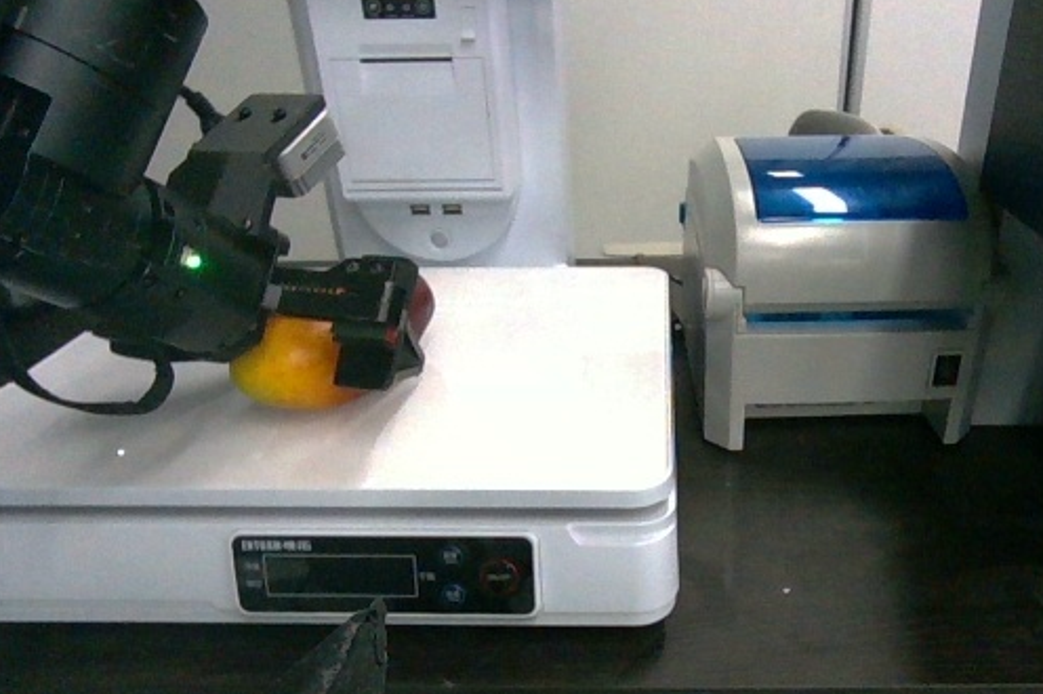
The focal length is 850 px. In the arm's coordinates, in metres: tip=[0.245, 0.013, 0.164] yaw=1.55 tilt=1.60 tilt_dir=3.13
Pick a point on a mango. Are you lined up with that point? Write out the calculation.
Mango: pixel (291, 366)
Spot straight below the gripper: below the image
Gap right in the image ≈ -0.174 m
Gap up in the image ≈ 0.270 m
Image right, in the arm's axes = (cos(yaw), sin(yaw)) = (cos(1.55), sin(1.55)) = (0.021, 1.000)
Image up, in the arm's axes = (-sin(yaw), cos(yaw)) = (-1.000, 0.021)
Move = gap right * image right + gap up * image up = -0.174 * (0.021, 1.000) + 0.270 * (-1.000, 0.021) = (-0.274, -0.168) m
Goal = tip + move = (0.245, 0.013) + (-0.274, -0.168) = (-0.029, -0.155) m
Length of the move = sqrt((-0.274)^2 + (-0.168)^2) = 0.321 m
Lined up (within 0.02 m)? 0.321 >= 0.02, so no
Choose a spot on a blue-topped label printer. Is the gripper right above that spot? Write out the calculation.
Blue-topped label printer: pixel (840, 276)
Spot straight below the gripper: below the image
Gap right in the image ≈ 0.099 m
Gap up in the image ≈ 0.408 m
Image right, in the arm's axes = (cos(yaw), sin(yaw)) = (cos(1.55), sin(1.55)) = (0.021, 1.000)
Image up, in the arm's axes = (-sin(yaw), cos(yaw)) = (-1.000, 0.021)
Move = gap right * image right + gap up * image up = 0.099 * (0.021, 1.000) + 0.408 * (-1.000, 0.021) = (-0.406, 0.108) m
Goal = tip + move = (0.245, 0.013) + (-0.406, 0.108) = (-0.161, 0.121) m
Length of the move = sqrt((-0.406)^2 + 0.108^2) = 0.420 m
Lined up (within 0.02 m)? 0.420 >= 0.02, so no
